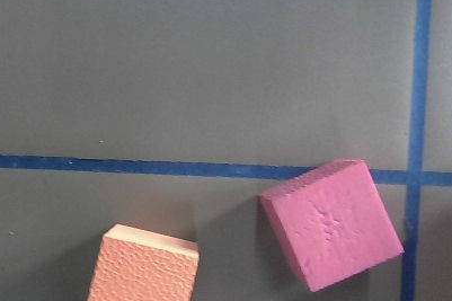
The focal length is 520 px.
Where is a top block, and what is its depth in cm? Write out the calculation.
Pixel: (142, 286)
Edge pixels: (94, 275), (188, 298)
Apparent size = √((188 − 94)² + (298 − 275)²) = 97 px
Real size ≈ 5.9 cm
Depth = focal length × real size / apparent size = 520 × 5.9 / 97 = 31.6 cm
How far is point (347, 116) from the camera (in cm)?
37.0
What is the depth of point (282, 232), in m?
0.329
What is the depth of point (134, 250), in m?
0.318
